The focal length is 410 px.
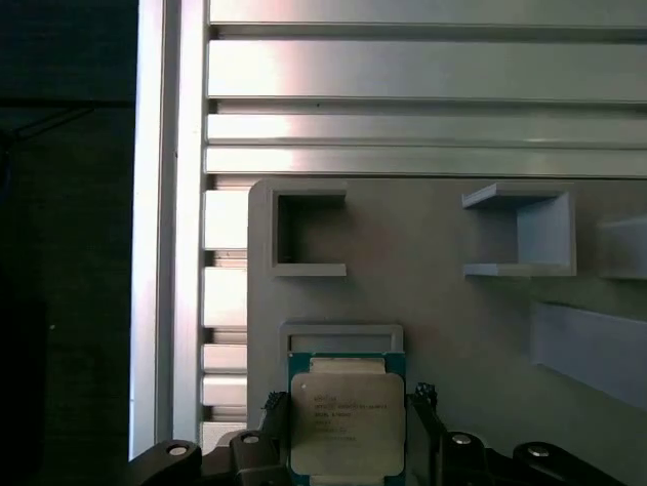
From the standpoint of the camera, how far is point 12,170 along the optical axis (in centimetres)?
107.6

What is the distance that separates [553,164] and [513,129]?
1.08 inches

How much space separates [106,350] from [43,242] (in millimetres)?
332

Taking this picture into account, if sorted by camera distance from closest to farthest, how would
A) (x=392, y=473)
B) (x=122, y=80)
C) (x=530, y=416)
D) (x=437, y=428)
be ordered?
(x=437, y=428)
(x=392, y=473)
(x=530, y=416)
(x=122, y=80)

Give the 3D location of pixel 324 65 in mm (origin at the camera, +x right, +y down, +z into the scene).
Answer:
(1, -93, 214)

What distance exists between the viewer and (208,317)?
20.9 centimetres

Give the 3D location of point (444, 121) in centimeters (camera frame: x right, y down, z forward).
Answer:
(6.3, -6.4, 21.3)

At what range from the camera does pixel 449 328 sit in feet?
0.660

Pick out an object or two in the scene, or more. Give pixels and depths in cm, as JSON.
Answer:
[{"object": "cpu", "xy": [346, 422], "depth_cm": 15.0}]

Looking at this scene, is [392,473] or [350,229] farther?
[350,229]

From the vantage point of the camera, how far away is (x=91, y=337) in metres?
1.047

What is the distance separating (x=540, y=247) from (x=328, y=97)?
127 mm

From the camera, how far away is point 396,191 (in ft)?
0.673

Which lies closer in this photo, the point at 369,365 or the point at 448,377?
the point at 369,365

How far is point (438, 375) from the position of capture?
0.200 meters

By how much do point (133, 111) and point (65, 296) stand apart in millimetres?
523

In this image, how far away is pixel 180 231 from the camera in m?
0.211

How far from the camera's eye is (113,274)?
3.465 ft
